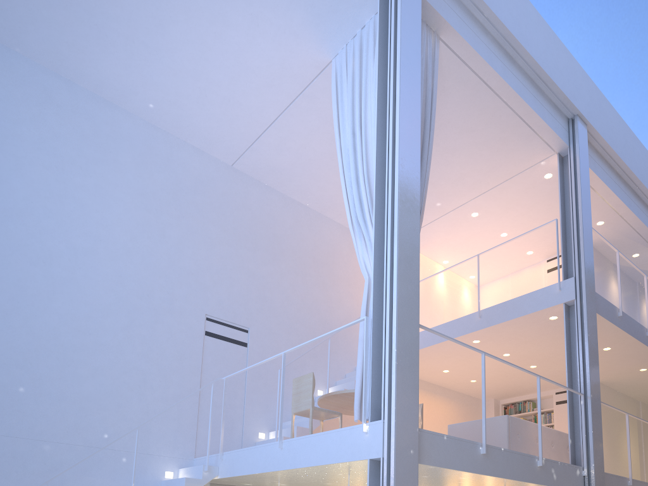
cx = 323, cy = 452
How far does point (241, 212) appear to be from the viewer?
410 centimetres

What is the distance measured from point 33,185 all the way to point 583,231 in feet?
11.8

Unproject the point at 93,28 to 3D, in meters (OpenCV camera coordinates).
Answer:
(-1.33, -2.45, 3.01)

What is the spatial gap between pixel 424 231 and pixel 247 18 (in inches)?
95.0

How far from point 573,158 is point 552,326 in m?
1.17

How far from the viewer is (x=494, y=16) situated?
3.07 m

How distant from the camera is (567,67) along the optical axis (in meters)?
3.67

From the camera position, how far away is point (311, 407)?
2.91m

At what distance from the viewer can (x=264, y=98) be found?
11.3 ft

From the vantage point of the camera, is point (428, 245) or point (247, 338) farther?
point (428, 245)

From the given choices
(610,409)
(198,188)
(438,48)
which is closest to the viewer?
(438,48)

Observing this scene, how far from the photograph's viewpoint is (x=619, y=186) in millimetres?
4333

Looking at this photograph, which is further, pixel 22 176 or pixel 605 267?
pixel 605 267

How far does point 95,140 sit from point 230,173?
1018mm

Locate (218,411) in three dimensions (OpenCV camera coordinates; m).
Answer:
(-0.77, -0.30, 3.80)

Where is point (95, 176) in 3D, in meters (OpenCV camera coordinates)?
(-1.49, -1.80, 3.40)

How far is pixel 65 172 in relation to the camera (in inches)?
129

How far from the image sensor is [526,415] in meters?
5.99

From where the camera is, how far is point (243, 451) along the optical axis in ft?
10.2

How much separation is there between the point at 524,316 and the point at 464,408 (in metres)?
2.13

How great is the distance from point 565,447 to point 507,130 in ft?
7.58

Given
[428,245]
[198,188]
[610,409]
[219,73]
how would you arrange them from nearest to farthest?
[219,73] < [198,188] < [428,245] < [610,409]
